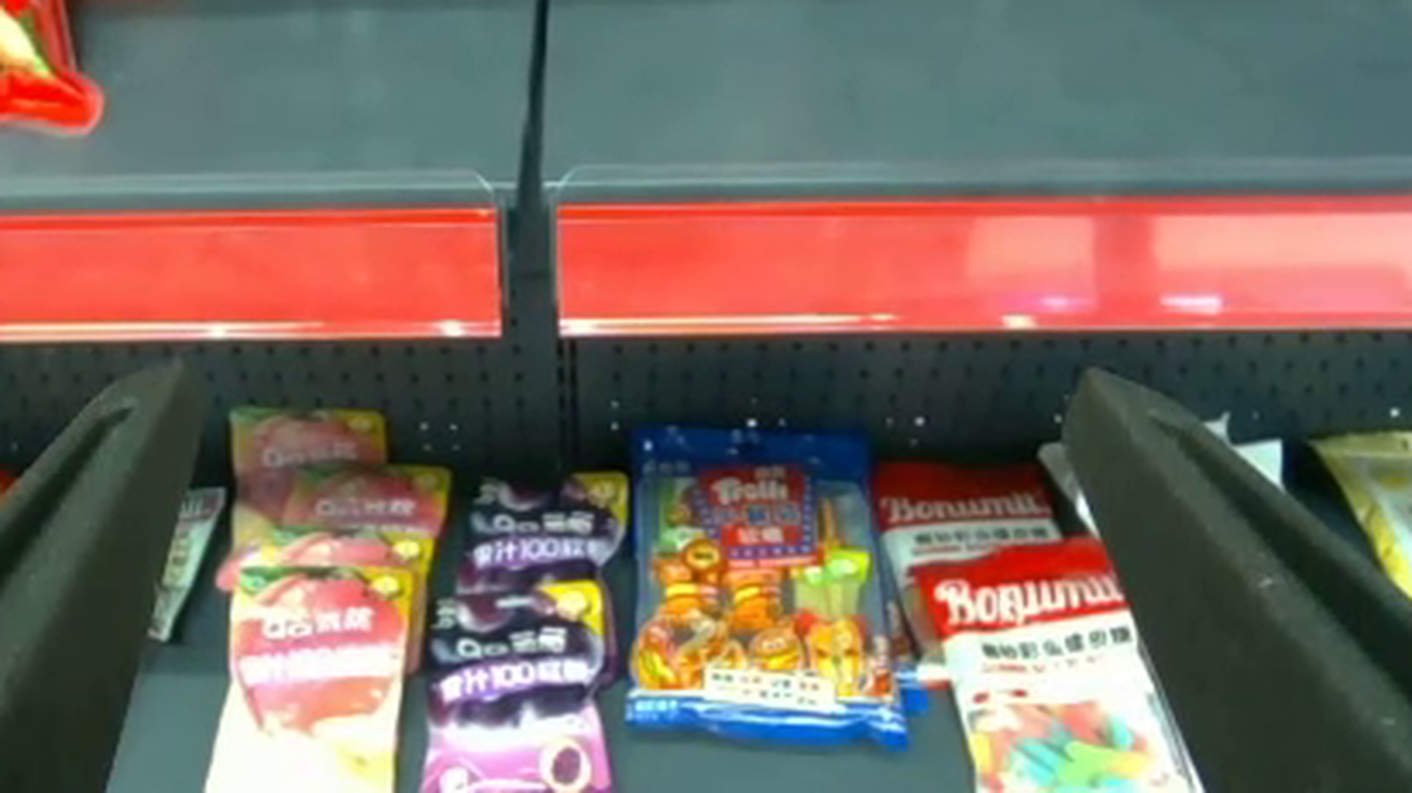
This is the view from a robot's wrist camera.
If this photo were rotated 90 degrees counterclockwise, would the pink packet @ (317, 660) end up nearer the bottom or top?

Bottom.

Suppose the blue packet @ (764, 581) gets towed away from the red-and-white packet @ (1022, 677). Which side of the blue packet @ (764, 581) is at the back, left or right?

Right.

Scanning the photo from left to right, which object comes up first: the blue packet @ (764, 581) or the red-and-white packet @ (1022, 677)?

The blue packet.

